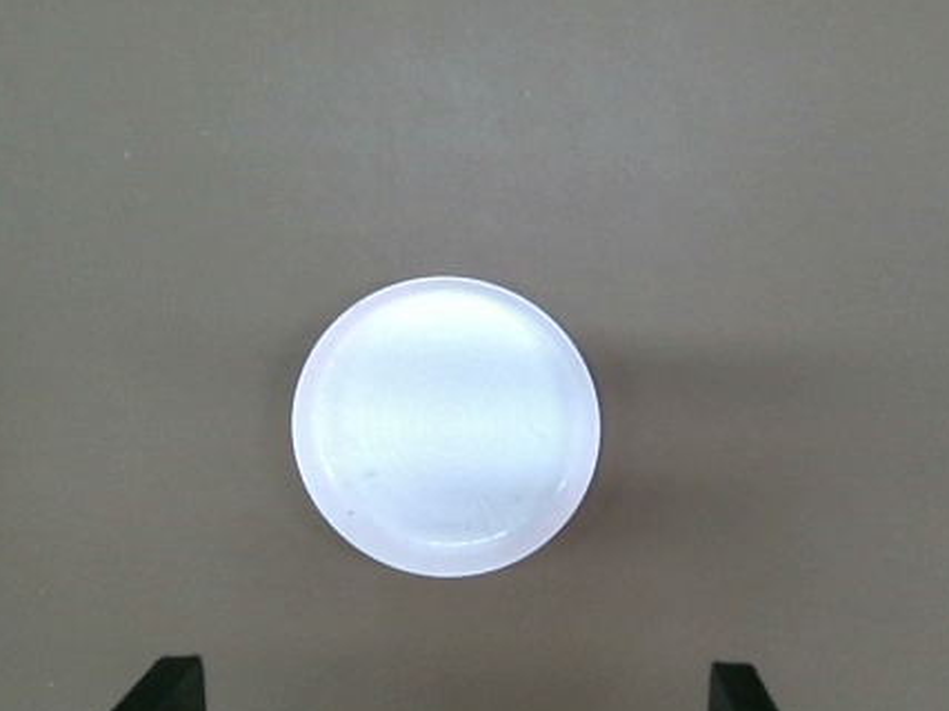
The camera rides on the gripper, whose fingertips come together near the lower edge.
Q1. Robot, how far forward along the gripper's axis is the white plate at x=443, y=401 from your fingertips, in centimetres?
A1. 36.7 centimetres

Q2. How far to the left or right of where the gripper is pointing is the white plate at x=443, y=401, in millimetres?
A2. 33 millimetres left

